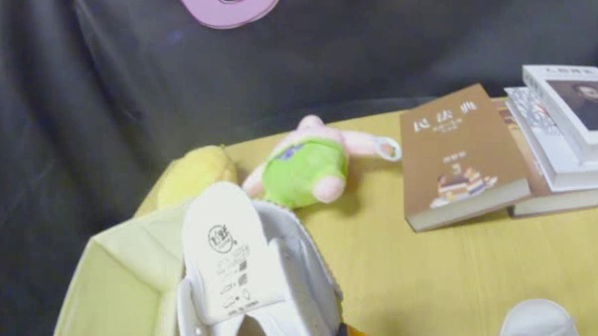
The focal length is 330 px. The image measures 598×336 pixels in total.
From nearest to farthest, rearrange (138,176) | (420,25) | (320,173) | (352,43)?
(320,173) → (420,25) → (352,43) → (138,176)

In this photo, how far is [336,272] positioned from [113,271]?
0.315m

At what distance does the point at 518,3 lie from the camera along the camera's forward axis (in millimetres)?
518

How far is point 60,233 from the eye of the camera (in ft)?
2.464

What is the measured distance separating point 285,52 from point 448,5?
42.2 cm

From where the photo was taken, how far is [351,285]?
0.370 m

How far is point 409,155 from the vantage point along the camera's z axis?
47.5 cm

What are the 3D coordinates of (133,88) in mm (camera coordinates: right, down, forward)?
(-543, -311, 949)

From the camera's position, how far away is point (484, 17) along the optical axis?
58.1 cm

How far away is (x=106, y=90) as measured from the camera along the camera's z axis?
36.72 inches

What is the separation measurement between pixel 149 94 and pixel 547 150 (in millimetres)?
1055

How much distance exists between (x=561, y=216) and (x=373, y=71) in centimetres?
59.4

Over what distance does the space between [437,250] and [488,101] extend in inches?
11.42

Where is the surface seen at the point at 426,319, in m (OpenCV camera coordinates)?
(0.135, 0.184, 0.294)

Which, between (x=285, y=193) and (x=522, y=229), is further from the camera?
(x=285, y=193)

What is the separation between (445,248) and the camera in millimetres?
361

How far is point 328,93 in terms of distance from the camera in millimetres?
850

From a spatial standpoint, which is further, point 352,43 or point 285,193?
point 352,43

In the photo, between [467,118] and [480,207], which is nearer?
[480,207]

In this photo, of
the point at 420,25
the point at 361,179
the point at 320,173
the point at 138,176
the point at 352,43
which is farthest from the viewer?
the point at 138,176

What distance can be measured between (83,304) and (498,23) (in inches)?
37.90

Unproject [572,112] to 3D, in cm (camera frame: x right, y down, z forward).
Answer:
(35.7, -10.2, 31.7)

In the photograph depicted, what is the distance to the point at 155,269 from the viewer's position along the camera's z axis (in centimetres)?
41.5
